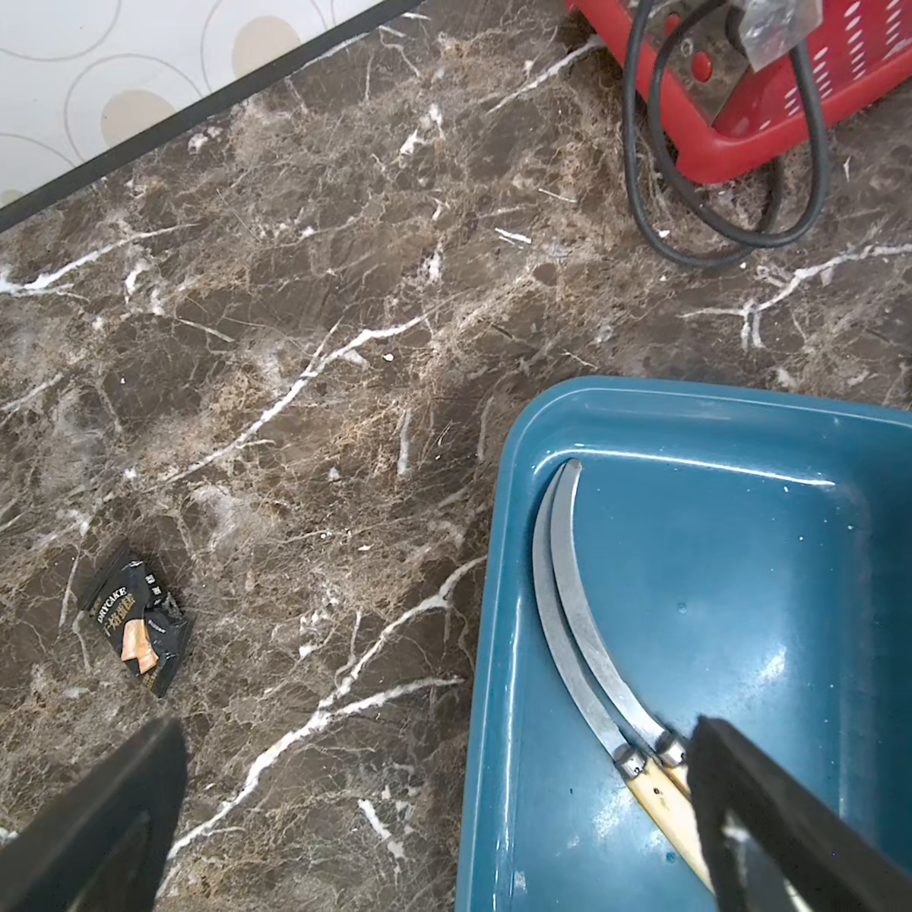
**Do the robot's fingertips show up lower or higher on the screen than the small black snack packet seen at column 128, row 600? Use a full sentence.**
In the image, the robot's fingertips appear lower than the small black snack packet seen at column 128, row 600.

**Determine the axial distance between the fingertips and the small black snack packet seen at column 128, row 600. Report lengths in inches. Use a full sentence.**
The forward offset of the small black snack packet seen at column 128, row 600 from the gripper's fingertips along the tool axis is 6.9 inches.

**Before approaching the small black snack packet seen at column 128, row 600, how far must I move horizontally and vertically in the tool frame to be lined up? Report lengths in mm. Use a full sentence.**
To line the gripper up with the small black snack packet seen at column 128, row 600 in its own frame, it should move 187 millimeters left and 124 millimeters down.

